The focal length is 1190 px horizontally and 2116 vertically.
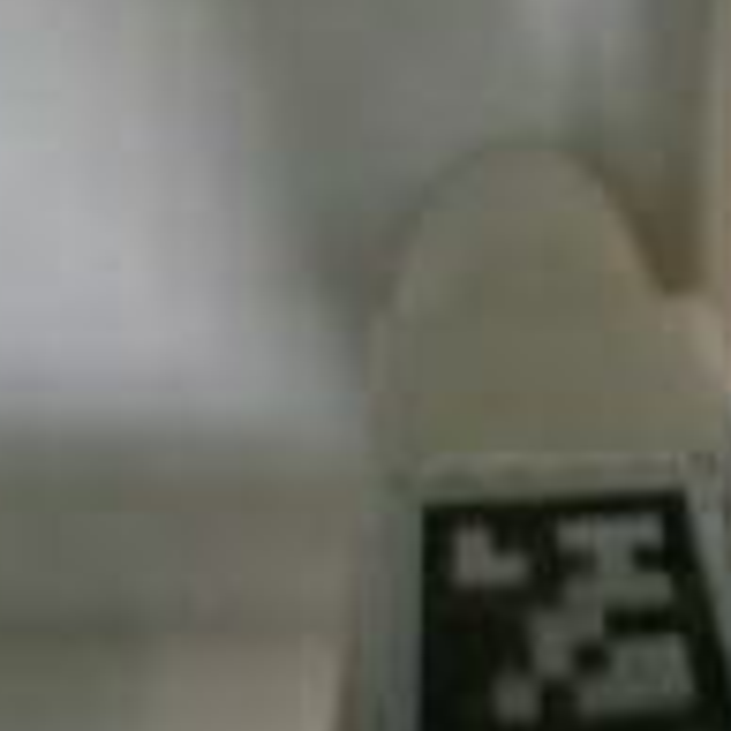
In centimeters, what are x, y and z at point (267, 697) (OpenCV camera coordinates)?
(-1.1, 2.1, 13.3)

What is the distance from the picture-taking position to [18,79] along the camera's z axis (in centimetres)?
13.2

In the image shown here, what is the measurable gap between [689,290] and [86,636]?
0.073 meters

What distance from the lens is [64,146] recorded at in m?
0.133

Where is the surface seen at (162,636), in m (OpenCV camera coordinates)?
(-0.023, 0.018, 0.141)

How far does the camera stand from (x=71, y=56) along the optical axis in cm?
13.1

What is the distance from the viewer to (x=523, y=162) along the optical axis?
0.421 ft

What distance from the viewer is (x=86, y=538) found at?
141 mm

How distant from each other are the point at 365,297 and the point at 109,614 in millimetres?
37

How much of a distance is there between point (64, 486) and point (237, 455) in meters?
0.020

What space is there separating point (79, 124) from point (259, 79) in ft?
0.064

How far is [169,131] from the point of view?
0.132 metres

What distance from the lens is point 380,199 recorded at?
0.132 meters

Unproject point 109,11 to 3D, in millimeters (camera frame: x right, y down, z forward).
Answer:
(-27, -21, 130)

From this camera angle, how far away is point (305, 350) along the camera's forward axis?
136 millimetres

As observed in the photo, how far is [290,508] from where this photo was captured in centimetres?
13.9

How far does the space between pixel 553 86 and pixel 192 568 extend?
0.052 meters
